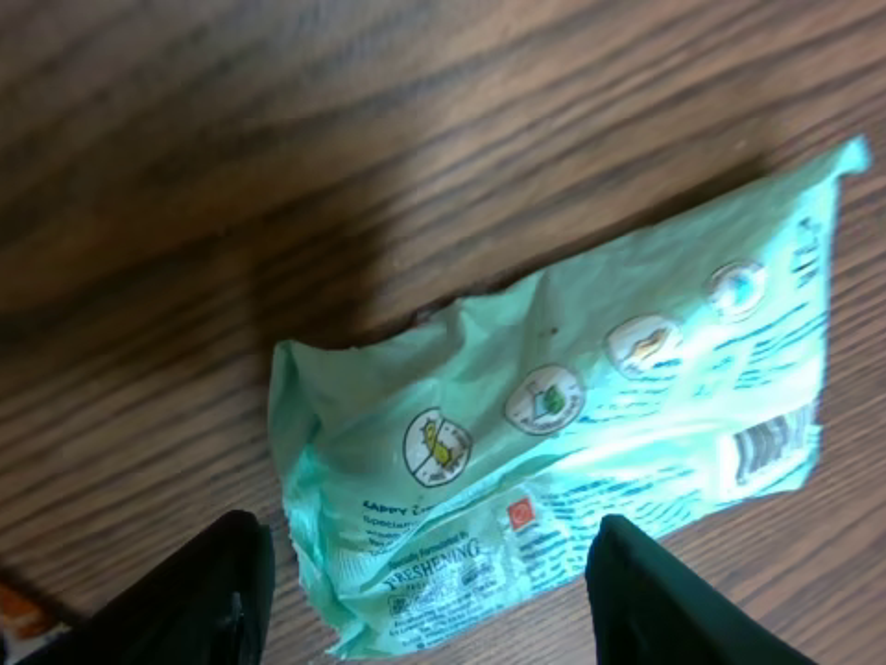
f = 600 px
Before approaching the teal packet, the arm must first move 3.4 cm right and 1.4 cm up.
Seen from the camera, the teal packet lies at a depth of 10.9 cm.
